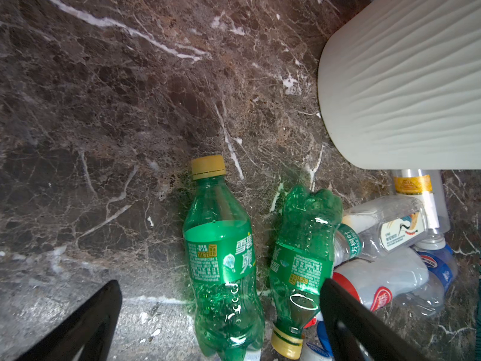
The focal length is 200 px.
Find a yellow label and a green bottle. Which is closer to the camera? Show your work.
Yellow label: at (415, 184), depth ≈ 32.8 cm
Green bottle: at (229, 320), depth ≈ 16.0 cm
Comparison: 16.0 < 32.8
Closer: green bottle
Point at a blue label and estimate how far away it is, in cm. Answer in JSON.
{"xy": [438, 267], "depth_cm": 32.0}
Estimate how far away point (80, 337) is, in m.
0.068
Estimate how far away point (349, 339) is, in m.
0.080
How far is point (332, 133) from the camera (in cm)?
29.4
